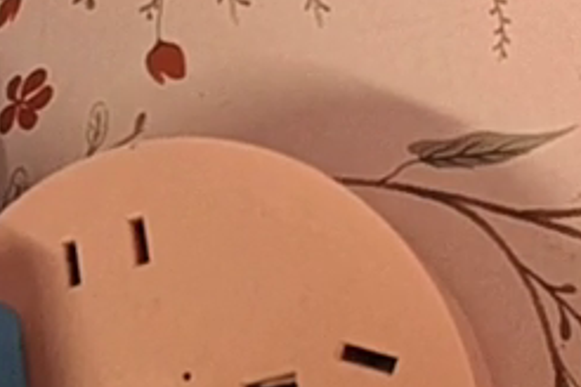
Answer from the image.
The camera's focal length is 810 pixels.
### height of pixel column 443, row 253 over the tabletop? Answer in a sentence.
Relative to the tabletop, the height of pixel column 443, row 253 is 0.0cm.

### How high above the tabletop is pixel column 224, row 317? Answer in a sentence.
Measured up from the tabletop, pixel column 224, row 317 is at 3.1cm.

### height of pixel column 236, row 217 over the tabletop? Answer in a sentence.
Relative to the tabletop, the height of pixel column 236, row 217 is 3.2cm.

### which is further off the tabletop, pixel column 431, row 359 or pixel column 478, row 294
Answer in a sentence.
Of pixel column 431, row 359 and pixel column 478, row 294, pixel column 431, row 359 is higher.

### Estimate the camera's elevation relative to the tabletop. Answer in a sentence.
The lens's height over the tabletop is 13.3cm.

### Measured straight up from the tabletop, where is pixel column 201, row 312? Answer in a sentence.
Measured up from the tabletop, pixel column 201, row 312 is at 3.2cm.

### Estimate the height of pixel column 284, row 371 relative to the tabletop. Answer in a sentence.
Relative to the tabletop, the height of pixel column 284, row 371 is 3.1cm.

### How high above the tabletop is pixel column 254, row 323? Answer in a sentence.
Measured up from the tabletop, pixel column 254, row 323 is at 3.1cm.

